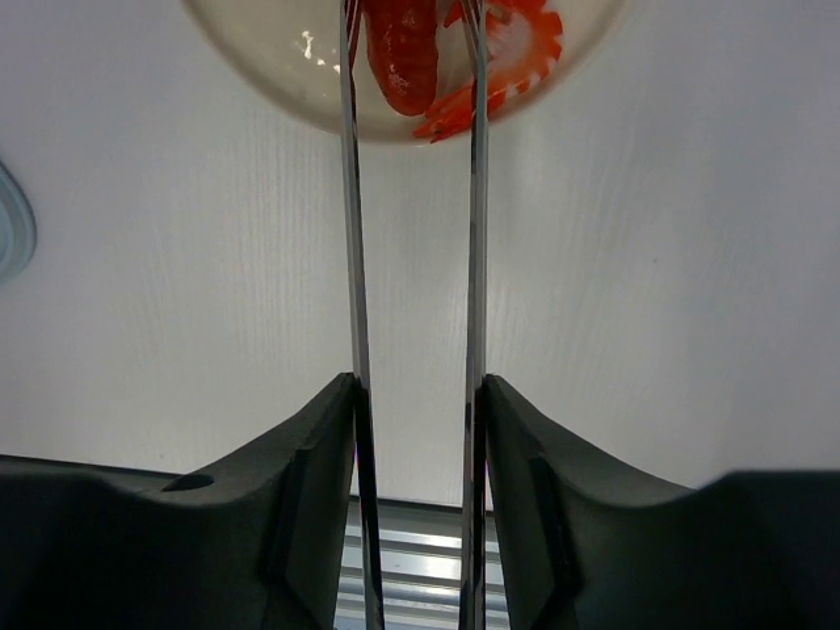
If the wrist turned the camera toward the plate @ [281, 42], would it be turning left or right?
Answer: Left.
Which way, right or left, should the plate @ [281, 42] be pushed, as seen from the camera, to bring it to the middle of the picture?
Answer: Right.
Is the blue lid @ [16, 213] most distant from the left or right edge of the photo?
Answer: Right.
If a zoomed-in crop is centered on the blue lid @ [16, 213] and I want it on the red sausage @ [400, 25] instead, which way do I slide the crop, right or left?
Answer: Right.
